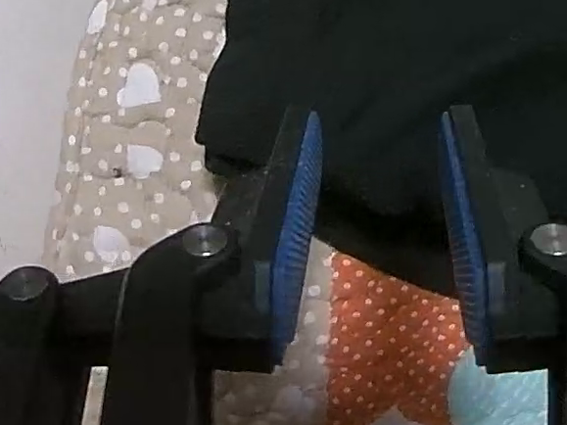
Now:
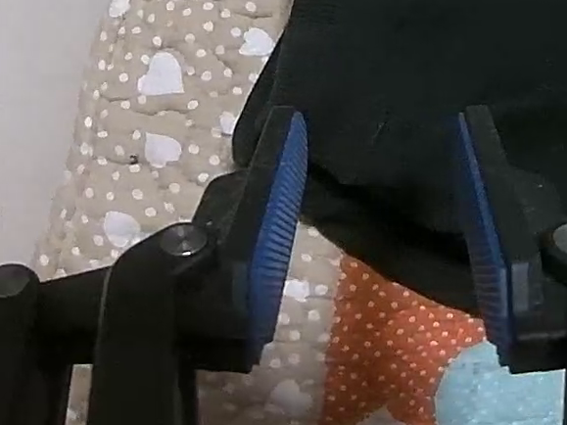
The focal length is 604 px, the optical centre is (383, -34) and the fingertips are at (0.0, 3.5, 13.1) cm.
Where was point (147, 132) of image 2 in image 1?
[128, 144]
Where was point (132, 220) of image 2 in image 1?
[119, 234]
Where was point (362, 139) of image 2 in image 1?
[347, 134]
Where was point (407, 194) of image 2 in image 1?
[392, 184]
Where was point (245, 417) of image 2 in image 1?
out of view
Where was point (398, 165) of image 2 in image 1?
[378, 155]
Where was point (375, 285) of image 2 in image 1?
[371, 281]
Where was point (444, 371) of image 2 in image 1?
[454, 366]
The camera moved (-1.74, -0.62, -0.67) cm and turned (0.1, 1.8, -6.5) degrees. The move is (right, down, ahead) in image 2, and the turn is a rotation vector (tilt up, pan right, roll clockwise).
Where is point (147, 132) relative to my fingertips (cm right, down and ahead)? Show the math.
Match in image 1: (128, 144)
Lens distortion: too large to triangulate
Depth by eye ≈ 18.5 cm
Right of the camera ≈ -7.9 cm
Down from the camera ≈ 5.6 cm
Offset = (right, down, depth) - fingertips = (-7.9, 5.6, 18.5) - (0.0, 3.5, 13.1) = (-7.9, 2.1, 5.4) cm
Between the fingers? no
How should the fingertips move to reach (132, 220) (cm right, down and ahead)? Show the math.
Match in image 1: (119, 234)
Lens distortion: too large to triangulate
Depth by eye ≈ 16.8 cm
Right of the camera ≈ -8.0 cm
Down from the camera ≈ 8.1 cm
Offset = (right, down, depth) - fingertips = (-8.0, 8.1, 16.8) - (0.0, 3.5, 13.1) = (-8.0, 4.6, 3.7) cm
Between the fingers? no
